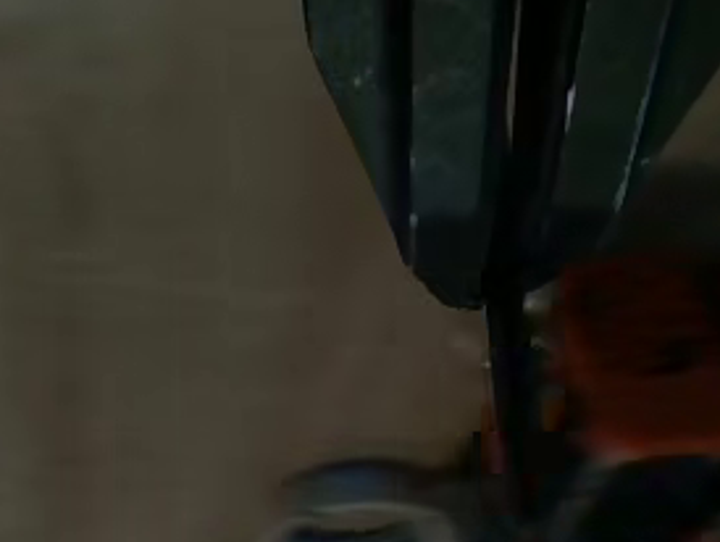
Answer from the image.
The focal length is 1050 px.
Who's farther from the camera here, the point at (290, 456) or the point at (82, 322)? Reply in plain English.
Probably the point at (290, 456).
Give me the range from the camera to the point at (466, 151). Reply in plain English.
Looks like 0.081m.
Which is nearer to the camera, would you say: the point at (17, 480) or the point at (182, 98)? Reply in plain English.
The point at (182, 98) sits closer.
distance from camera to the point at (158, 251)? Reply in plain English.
That's 0.346m.
